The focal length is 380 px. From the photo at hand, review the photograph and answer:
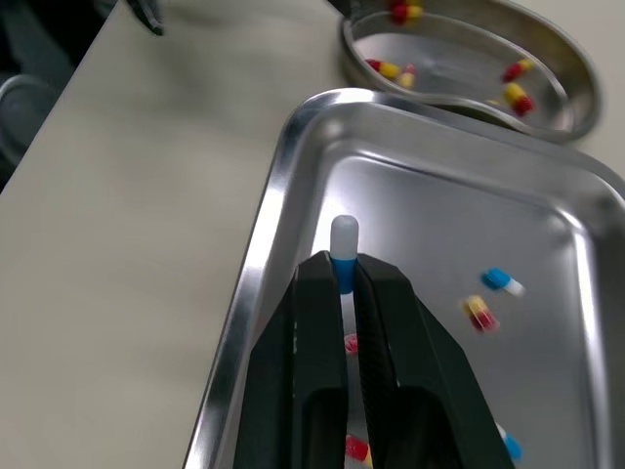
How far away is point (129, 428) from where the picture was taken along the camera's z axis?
0.151 metres

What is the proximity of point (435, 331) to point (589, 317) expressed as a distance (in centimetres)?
19.2

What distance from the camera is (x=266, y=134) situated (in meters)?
0.212

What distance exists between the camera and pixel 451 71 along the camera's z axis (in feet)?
0.831

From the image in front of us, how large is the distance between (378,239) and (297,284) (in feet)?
0.433

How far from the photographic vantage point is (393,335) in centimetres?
6.6

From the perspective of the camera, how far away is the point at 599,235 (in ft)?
0.716

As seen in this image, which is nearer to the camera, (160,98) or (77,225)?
(77,225)

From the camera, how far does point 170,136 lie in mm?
204

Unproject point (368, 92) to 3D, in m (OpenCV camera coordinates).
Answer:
(0.032, -0.081, 0.213)

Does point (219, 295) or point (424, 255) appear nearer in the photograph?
point (219, 295)

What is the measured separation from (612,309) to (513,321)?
55 mm

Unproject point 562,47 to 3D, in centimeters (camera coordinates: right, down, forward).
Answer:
(17.6, -13.2, 26.3)

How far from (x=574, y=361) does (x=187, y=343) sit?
0.649ft

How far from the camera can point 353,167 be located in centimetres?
21.7

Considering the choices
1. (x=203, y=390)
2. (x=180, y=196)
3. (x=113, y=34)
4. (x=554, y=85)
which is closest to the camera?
(x=203, y=390)

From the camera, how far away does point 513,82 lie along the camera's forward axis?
0.259 metres

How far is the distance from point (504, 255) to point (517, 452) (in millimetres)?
99

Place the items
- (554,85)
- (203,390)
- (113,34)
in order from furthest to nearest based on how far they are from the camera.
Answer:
(554,85) → (113,34) → (203,390)

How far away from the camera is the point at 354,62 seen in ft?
0.740

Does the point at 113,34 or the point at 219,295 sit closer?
the point at 219,295

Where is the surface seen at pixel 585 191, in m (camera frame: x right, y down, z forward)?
(0.161, -0.027, 0.221)

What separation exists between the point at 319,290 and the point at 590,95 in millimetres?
263
